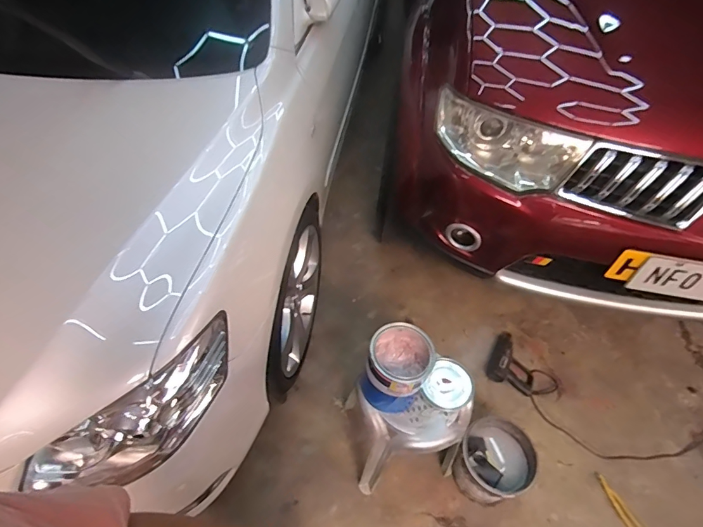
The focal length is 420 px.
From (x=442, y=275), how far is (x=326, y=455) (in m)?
1.018

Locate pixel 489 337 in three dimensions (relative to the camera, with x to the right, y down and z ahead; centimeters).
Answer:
(61.7, 33.4, 186.7)

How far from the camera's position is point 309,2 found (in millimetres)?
1472

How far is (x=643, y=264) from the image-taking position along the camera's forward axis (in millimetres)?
1186

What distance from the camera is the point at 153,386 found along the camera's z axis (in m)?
0.859

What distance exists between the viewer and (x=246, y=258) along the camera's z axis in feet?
4.327

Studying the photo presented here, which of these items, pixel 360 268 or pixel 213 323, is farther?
pixel 360 268

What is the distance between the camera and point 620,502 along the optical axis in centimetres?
147.2

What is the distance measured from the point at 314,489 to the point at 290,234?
907 millimetres

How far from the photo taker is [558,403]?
5.519 ft

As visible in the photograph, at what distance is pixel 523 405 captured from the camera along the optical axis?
168.0cm

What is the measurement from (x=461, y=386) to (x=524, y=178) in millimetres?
636

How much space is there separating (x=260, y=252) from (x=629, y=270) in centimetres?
110.4

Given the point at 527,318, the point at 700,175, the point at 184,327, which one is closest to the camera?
the point at 184,327

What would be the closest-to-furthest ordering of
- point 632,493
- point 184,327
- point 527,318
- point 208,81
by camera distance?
point 184,327, point 208,81, point 632,493, point 527,318

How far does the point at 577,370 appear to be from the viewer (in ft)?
5.974

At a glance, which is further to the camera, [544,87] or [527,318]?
[527,318]

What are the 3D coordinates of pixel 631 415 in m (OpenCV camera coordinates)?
(1.126, 0.612, 1.678)

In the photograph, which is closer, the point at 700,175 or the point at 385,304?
the point at 700,175

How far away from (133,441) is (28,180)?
937 millimetres

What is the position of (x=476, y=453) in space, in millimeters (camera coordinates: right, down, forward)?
(407, 621, 1359)

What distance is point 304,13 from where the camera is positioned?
1.461 metres

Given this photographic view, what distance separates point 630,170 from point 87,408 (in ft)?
4.795
